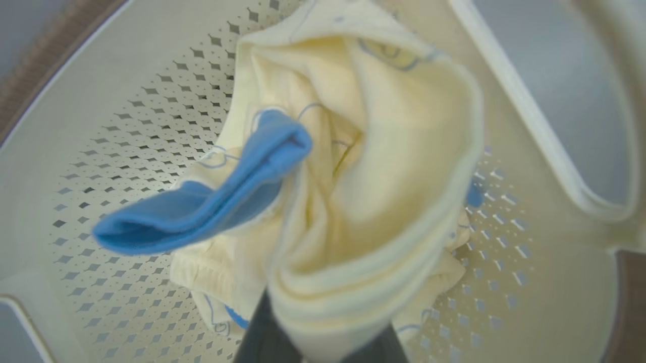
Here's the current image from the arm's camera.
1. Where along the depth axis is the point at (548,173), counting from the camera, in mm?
74 millimeters
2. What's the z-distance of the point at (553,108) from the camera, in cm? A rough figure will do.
19 centimeters
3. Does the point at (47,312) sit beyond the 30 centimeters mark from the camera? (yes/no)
no
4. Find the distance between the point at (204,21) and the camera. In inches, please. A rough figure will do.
5 inches
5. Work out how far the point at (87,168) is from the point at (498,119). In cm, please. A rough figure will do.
24 centimeters
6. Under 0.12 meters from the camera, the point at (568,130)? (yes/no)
no
